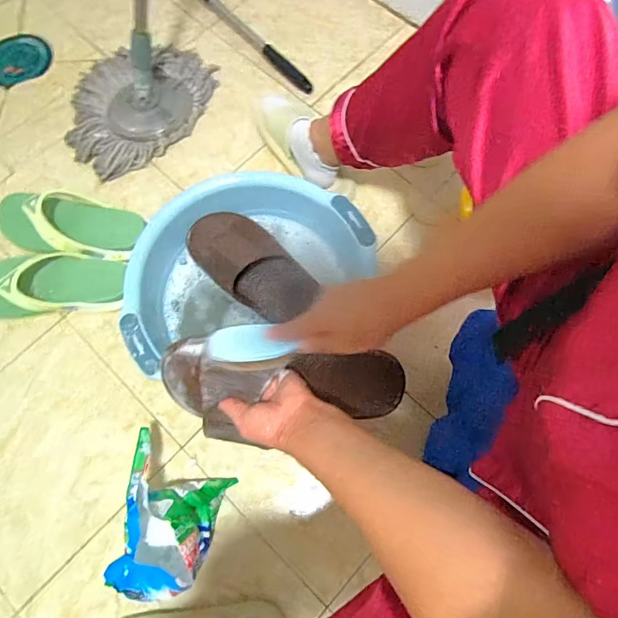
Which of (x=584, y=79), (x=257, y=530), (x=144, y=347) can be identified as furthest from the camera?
(x=257, y=530)

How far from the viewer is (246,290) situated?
0.658 m

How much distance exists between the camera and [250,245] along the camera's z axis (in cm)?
64.3

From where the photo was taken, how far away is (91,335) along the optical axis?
73.2cm

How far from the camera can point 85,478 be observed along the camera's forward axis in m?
0.651

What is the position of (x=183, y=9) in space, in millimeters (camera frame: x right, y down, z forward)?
(-285, -682, 975)

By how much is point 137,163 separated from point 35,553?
674 millimetres

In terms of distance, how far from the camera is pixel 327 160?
73.5 cm

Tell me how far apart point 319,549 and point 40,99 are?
1.002m

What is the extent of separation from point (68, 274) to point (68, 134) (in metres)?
0.314

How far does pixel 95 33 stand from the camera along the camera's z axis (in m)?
0.969

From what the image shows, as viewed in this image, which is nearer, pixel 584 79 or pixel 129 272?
pixel 584 79

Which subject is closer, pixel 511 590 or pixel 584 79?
pixel 511 590

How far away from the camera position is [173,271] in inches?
28.03

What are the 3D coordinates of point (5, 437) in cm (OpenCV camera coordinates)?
(-47.3, 20.0, 66.6)

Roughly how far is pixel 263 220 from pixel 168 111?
1.064ft

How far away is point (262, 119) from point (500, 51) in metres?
0.548

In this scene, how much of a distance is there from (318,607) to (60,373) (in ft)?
1.774

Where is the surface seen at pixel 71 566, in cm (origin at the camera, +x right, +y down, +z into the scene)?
(-34.2, 37.0, 61.7)

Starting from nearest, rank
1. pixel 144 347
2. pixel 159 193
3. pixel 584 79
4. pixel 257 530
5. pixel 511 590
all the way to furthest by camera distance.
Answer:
pixel 511 590 → pixel 584 79 → pixel 144 347 → pixel 257 530 → pixel 159 193

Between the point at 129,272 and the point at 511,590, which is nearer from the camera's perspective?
the point at 511,590

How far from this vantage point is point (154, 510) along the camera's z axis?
1.875 feet

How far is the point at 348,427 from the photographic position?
386 millimetres
